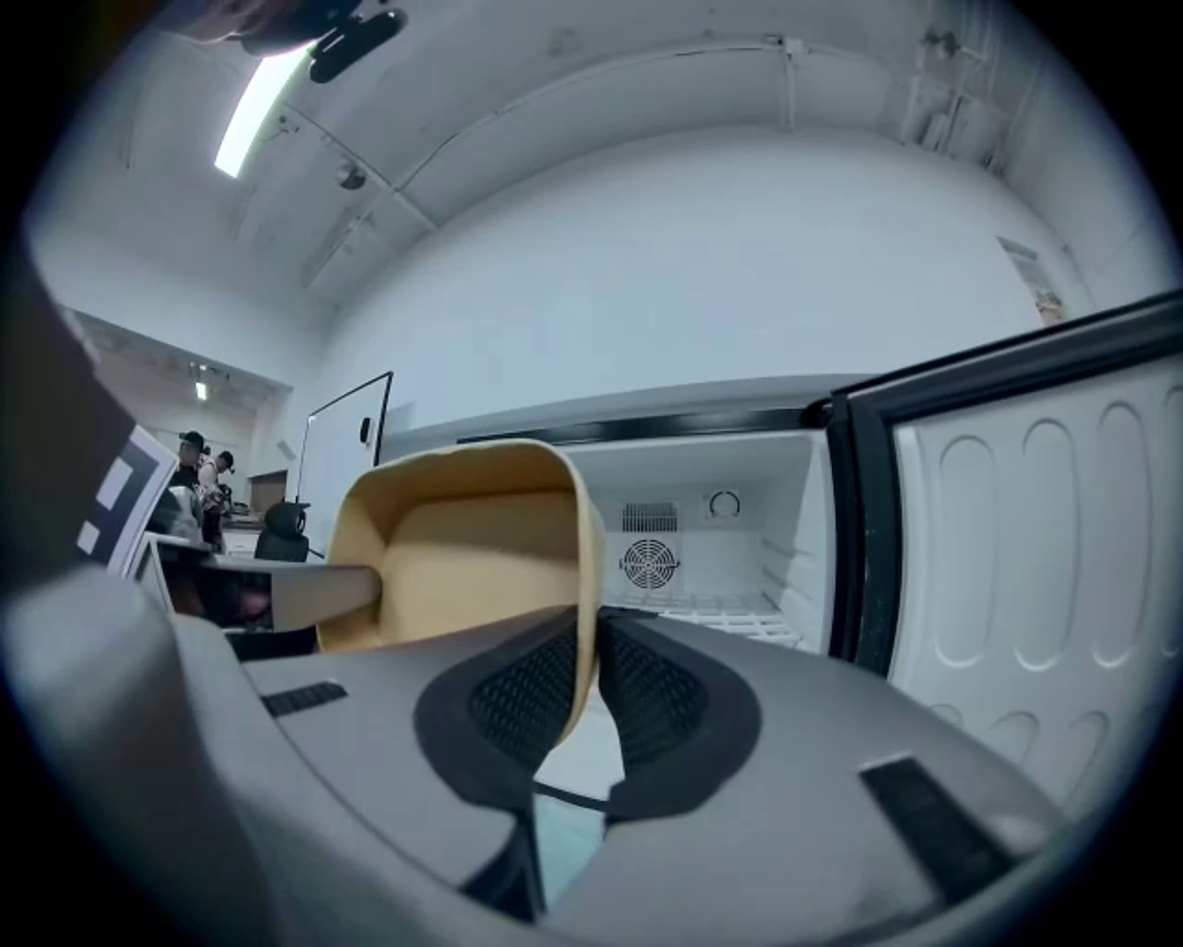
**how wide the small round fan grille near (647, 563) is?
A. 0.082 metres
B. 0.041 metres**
A

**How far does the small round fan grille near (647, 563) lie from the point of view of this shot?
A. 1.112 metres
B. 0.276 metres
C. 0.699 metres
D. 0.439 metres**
D

